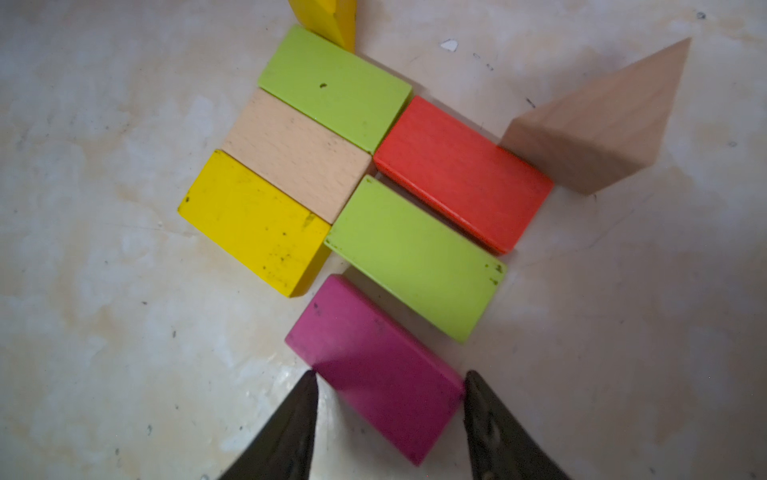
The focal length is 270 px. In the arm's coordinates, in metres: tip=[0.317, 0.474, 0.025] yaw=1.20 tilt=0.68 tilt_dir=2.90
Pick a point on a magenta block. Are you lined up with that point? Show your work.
Magenta block: pixel (395, 382)
Where the gripper would land, going straight down: (387, 389)
Error right in the picture ≈ 0.004 m
Error up in the picture ≈ 0.005 m
Picture right, in the arm's axes = (cos(yaw), sin(yaw)) = (cos(1.20), sin(1.20)) = (0.362, 0.932)
Picture up, in the arm's axes = (-sin(yaw), cos(yaw)) = (-0.932, 0.362)
Move = error right × picture right + error up × picture up = 0.004 × (0.362, 0.932) + 0.005 × (-0.932, 0.362) = (-0.003, 0.006) m
Target = tip + move = (0.317, 0.474) + (-0.003, 0.006) = (0.314, 0.480) m
Length of the move = √((-0.003)² + 0.006²) = 0.007 m
Lined up (within 0.02 m)? 0.007 < 0.02, so yes
